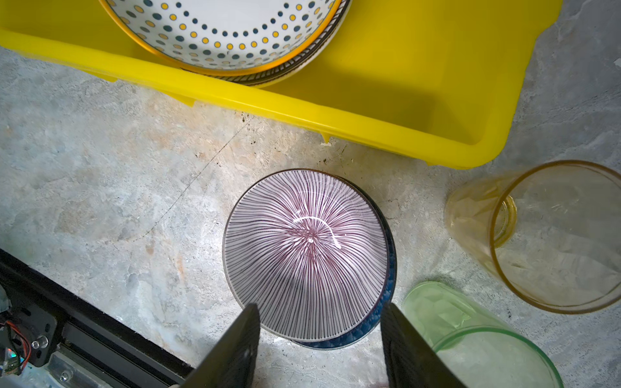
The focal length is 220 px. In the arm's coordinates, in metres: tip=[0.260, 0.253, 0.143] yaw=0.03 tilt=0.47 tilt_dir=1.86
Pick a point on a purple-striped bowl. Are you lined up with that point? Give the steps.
Purple-striped bowl: at (306, 251)
Going straight down, the gripper lands at: (331, 251)
Gap right in the image ~ -0.022 m
Gap up in the image ~ 0.000 m
Image right, in the arm's axes = (cos(yaw), sin(yaw)) = (cos(0.03), sin(0.03)) = (1.000, 0.030)
Image up, in the arm's axes = (-sin(yaw), cos(yaw)) = (-0.030, 1.000)
Move = gap right * image right + gap up * image up = -0.022 * (1.000, 0.030) + 0.000 * (-0.030, 1.000) = (-0.022, -0.001) m
Target = tip + move = (0.260, 0.253) + (-0.022, -0.001) = (0.238, 0.252) m
Length of the move = sqrt((-0.022)**2 + (-0.001)**2) = 0.022 m
Lined up (within 0.02 m)? 0.022 >= 0.02, so no
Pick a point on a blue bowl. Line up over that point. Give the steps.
Blue bowl: at (369, 325)
Going straight down, the gripper lands at: (331, 251)
Gap right in the image ~ 0.028 m
Gap up in the image ~ -0.034 m
Image right, in the arm's axes = (cos(yaw), sin(yaw)) = (cos(0.03), sin(0.03)) = (1.000, 0.030)
Image up, in the arm's axes = (-sin(yaw), cos(yaw)) = (-0.030, 1.000)
Move = gap right * image right + gap up * image up = 0.028 * (1.000, 0.030) + (-0.034) * (-0.030, 1.000) = (0.029, -0.033) m
Target = tip + move = (0.260, 0.253) + (0.029, -0.033) = (0.289, 0.220) m
Length of the move = sqrt(0.029**2 + (-0.033)**2) = 0.044 m
Lined up before the move (within 0.02 m)? 0.044 >= 0.02, so no
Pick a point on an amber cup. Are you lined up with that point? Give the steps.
Amber cup: at (554, 235)
Going straight down, the gripper lands at: (331, 251)
Gap right in the image ~ 0.205 m
Gap up in the image ~ 0.010 m
Image right, in the arm's axes = (cos(yaw), sin(yaw)) = (cos(0.03), sin(0.03)) = (1.000, 0.030)
Image up, in the arm's axes = (-sin(yaw), cos(yaw)) = (-0.030, 1.000)
Move = gap right * image right + gap up * image up = 0.205 * (1.000, 0.030) + 0.010 * (-0.030, 1.000) = (0.205, 0.016) m
Target = tip + move = (0.260, 0.253) + (0.205, 0.016) = (0.465, 0.269) m
Length of the move = sqrt(0.205**2 + 0.016**2) = 0.206 m
Lined up (within 0.02 m)? 0.206 >= 0.02, so no
